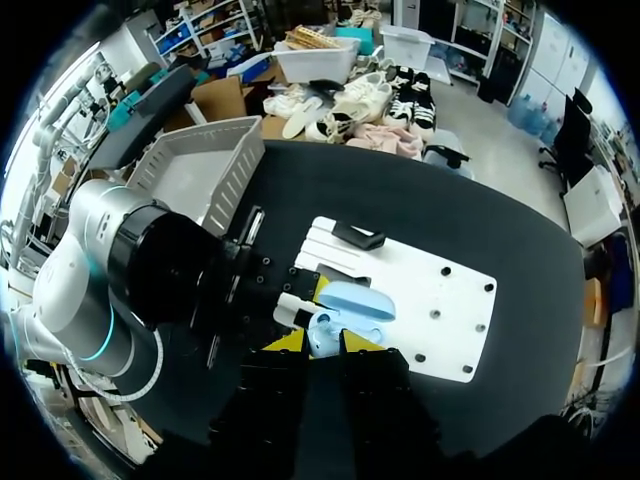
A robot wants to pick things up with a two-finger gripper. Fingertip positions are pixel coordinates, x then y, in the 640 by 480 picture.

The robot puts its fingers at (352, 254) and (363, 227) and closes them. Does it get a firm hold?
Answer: Yes

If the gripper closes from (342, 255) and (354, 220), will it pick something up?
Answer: Yes

